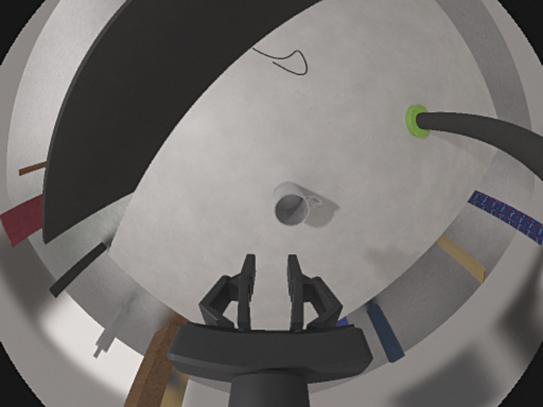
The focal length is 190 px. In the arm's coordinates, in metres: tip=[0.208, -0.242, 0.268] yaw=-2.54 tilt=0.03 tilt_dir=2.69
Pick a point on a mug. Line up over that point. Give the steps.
Mug: at (292, 204)
Spot straight below the gripper: (270, 190)
Offset right in the image ≈ 0.051 m
Offset up in the image ≈ -0.031 m
Image right, in the arm's axes = (cos(yaw), sin(yaw)) = (cos(-2.54), sin(-2.54)) = (-0.824, -0.566)
Image up, in the arm's axes = (-sin(yaw), cos(yaw)) = (0.566, -0.824)
Move = offset right × image right + offset up × image up = 0.051 × (-0.824, -0.566) + (-0.031) × (0.566, -0.824) = (-0.060, -0.003) m
New position = tip + move = (0.208, -0.242) + (-0.060, -0.003) = (0.148, -0.245) m
Length of the move = √((-0.060)² + (-0.003)²) = 0.060 m
Lined up to begin with (within 0.02 m)? 0.060 ≥ 0.02, so no
